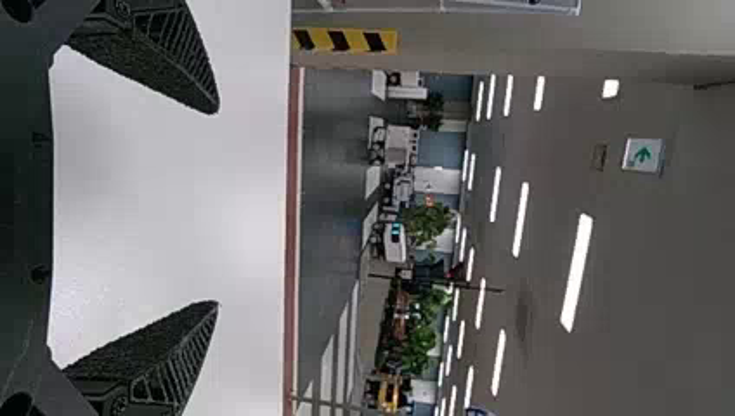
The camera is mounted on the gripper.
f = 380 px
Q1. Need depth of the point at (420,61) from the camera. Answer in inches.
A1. approximately 86.4 in

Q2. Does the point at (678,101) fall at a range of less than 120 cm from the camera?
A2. nope

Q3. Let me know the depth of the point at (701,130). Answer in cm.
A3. approximately 234.7 cm

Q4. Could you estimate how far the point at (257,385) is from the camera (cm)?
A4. approximately 49.4 cm

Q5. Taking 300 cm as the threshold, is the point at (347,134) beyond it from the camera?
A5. yep

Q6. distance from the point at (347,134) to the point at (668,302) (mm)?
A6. approximately 3641 mm

